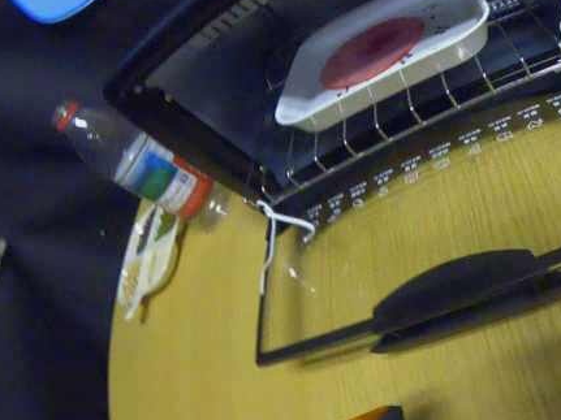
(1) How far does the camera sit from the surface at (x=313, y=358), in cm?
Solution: 25.1 centimetres
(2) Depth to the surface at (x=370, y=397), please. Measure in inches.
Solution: 8.2 inches
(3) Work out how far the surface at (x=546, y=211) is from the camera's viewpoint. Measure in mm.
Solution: 180 millimetres
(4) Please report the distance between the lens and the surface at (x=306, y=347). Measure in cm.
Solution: 23.0 centimetres
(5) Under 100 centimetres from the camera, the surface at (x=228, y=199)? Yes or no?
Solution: yes
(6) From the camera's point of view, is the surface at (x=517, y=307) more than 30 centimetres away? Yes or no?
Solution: no
